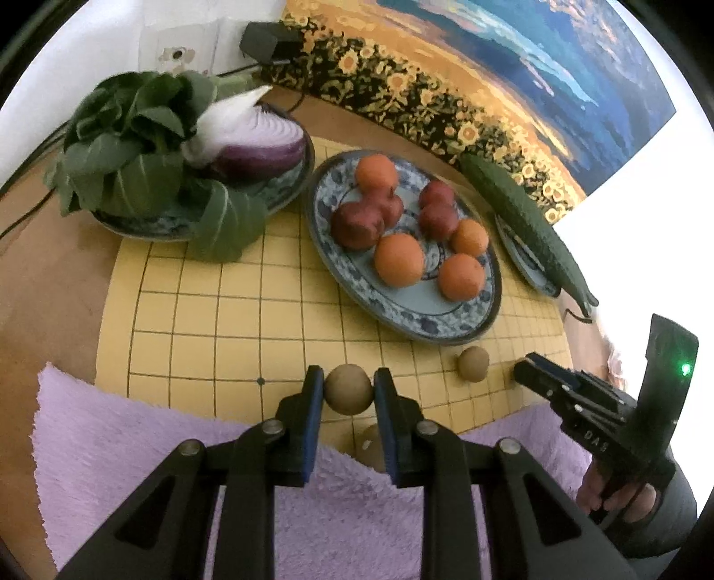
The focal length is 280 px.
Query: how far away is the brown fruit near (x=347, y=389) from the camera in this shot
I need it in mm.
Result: 116
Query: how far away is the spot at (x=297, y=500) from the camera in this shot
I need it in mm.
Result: 99
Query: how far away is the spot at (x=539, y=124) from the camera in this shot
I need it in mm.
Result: 222
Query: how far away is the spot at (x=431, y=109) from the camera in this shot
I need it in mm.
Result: 259
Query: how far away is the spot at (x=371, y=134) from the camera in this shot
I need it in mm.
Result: 276
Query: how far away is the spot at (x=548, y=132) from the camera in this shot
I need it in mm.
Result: 226
